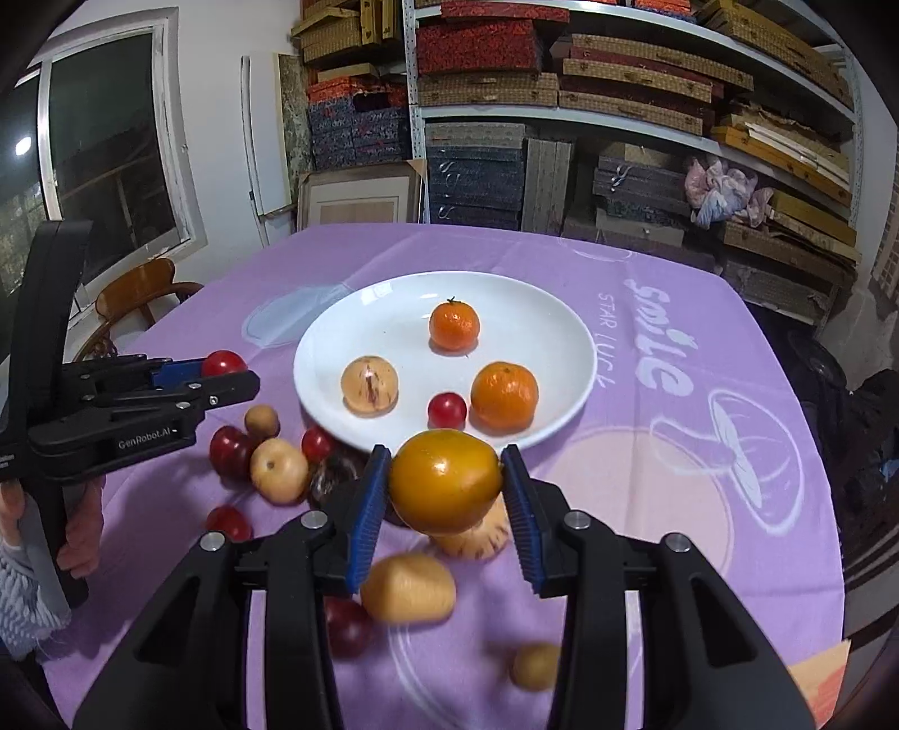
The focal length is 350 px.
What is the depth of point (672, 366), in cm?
30.5
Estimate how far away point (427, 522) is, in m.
0.11
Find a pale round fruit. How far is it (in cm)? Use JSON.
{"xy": [369, 385], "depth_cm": 24.9}
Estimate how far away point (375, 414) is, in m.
0.27
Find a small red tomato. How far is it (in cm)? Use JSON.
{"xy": [447, 409], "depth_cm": 23.8}
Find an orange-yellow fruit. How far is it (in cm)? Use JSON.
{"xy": [444, 480], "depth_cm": 10.5}
